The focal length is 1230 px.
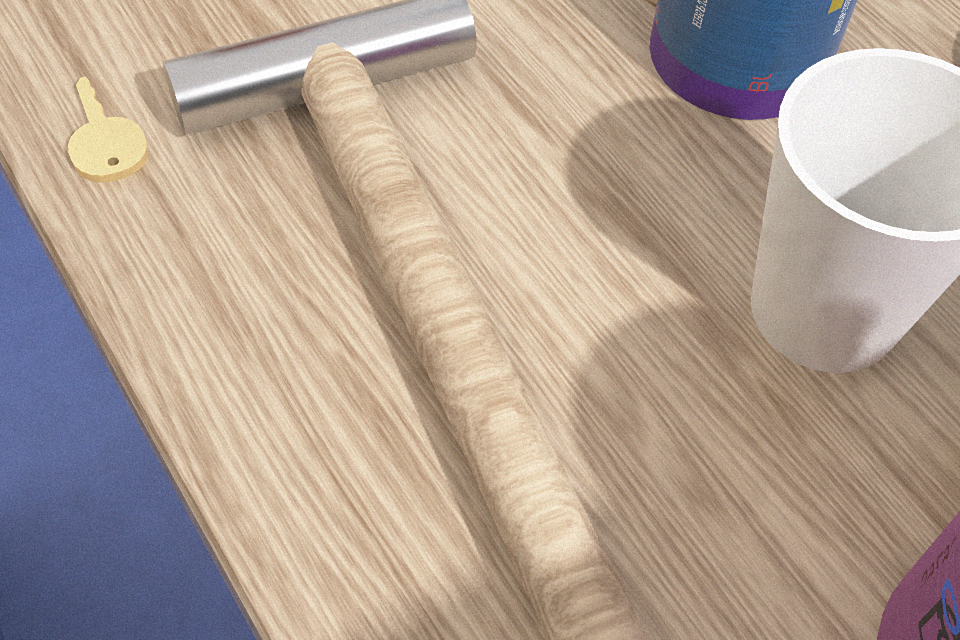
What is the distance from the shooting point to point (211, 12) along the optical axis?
1.571ft

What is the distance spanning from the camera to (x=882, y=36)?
0.48 meters

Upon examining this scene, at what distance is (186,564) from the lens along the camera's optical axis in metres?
1.28

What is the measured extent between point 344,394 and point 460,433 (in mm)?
46

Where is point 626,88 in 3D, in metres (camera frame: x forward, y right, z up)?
(0.464, 0.055, 0.087)

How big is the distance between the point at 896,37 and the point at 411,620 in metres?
0.30

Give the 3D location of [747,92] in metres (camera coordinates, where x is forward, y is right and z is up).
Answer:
(0.444, 0.096, 0.082)

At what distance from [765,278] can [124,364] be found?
20.3 cm

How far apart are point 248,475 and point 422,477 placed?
52mm

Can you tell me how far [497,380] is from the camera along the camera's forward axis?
36.2 centimetres

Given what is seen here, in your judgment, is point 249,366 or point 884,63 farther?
point 249,366

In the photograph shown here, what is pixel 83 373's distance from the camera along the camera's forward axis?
4.595ft

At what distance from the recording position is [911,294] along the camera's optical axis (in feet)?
1.15

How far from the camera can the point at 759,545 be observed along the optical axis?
0.36m

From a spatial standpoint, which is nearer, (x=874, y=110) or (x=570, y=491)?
(x=570, y=491)

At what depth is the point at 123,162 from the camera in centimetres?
43.1

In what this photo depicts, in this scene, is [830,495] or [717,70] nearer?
[830,495]

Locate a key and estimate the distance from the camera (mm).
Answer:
(105, 142), 435 mm
